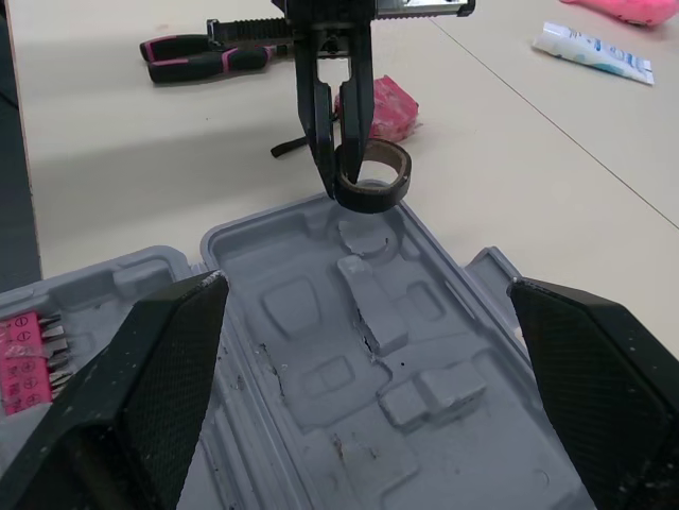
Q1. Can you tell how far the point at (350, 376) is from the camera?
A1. approx. 19.5 centimetres

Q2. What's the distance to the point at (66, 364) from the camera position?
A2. approx. 18.4 centimetres

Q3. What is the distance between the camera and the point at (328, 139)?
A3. approx. 19.6 centimetres

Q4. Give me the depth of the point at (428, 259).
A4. approx. 23.2 centimetres

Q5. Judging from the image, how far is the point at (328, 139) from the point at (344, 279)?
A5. approx. 7.2 centimetres

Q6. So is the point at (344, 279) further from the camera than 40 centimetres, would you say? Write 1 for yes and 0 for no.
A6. 0

